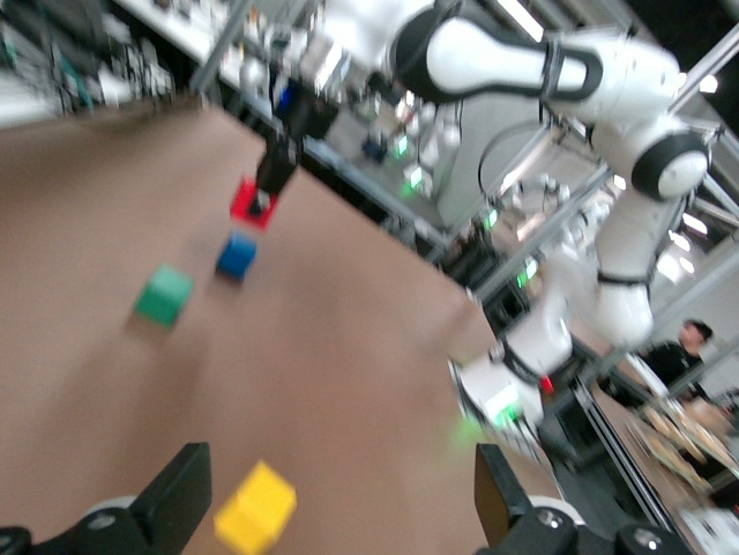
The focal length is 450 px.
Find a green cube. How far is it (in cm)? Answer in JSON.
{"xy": [168, 289], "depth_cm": 56.5}
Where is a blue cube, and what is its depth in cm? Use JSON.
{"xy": [239, 251], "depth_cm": 73.9}
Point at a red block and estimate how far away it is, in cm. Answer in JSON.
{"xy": [247, 190], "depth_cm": 60.7}
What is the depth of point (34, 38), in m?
0.894
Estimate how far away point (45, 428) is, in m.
0.392
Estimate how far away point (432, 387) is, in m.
0.919
